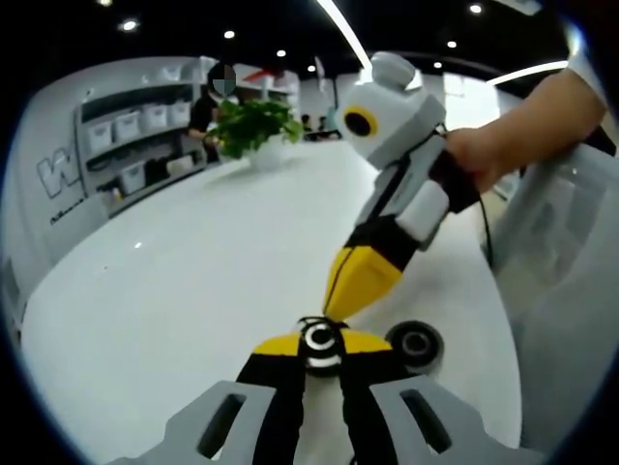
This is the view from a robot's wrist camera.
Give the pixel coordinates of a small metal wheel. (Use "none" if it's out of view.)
321,335
